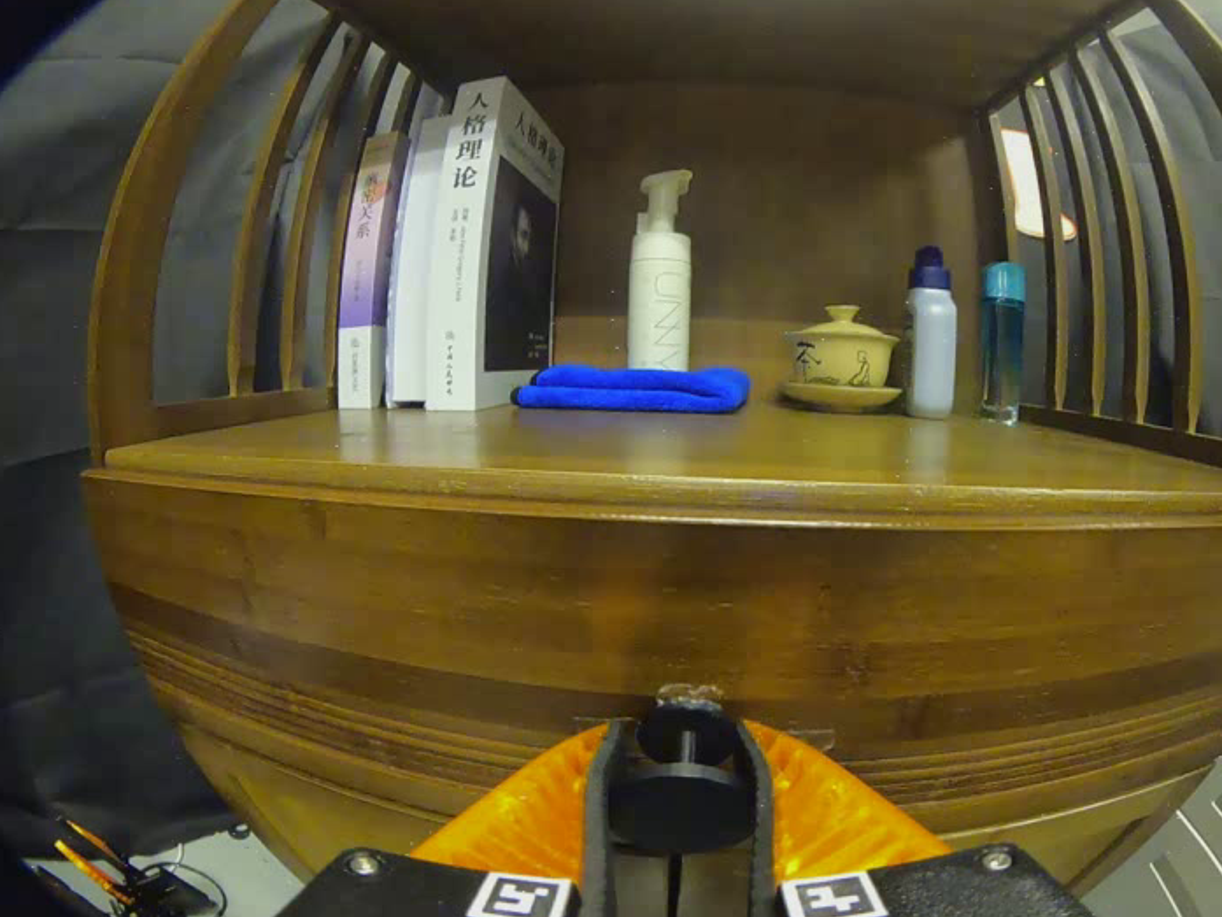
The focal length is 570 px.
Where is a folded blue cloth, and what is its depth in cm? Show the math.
Location: (633, 386)
Edges: (523, 387), (747, 392)
Size in the image = √((747 - 523)² + (392 - 387)²) = 224 px
Actual size ≈ 14.1 cm
Depth = focal length · actual size / size in the image = 570 · 14.1 / 224 = 35.9 cm
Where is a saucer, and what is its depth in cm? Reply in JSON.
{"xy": [842, 400], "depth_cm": 37.3}
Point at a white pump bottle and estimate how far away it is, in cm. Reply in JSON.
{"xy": [660, 277], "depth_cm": 36.7}
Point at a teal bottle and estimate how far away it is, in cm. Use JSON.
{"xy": [1003, 341], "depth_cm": 38.1}
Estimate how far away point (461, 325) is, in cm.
31.7
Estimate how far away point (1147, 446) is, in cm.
25.8
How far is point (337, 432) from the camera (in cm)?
22.2
